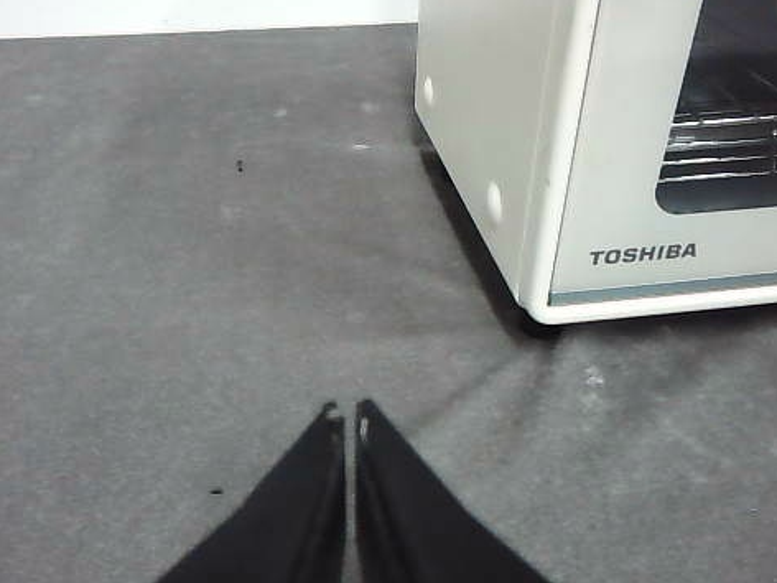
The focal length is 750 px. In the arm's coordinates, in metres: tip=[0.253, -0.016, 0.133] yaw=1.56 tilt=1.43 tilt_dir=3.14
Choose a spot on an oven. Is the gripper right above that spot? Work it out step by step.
Oven: at (586, 96)
Spot straight below the gripper: below the image
Offset right in the image ≈ 0.075 m
Offset up in the image ≈ 0.126 m
Image right, in the arm's axes = (cos(yaw), sin(yaw)) = (cos(1.56), sin(1.56)) = (0.011, 1.000)
Image up, in the arm's axes = (-sin(yaw), cos(yaw)) = (-1.000, 0.011)
Move = offset right · image right + offset up · image up = 0.075 · (0.011, 1.000) + 0.126 · (-1.000, 0.011) = (-0.125, 0.076) m
Target = tip + move = (0.253, -0.016) + (-0.125, 0.076) = (0.128, 0.060) m
Length of the move = √((-0.125)² + 0.076²) = 0.146 m
Lined up (within 0.02 m)? 0.146 ≥ 0.02, so no
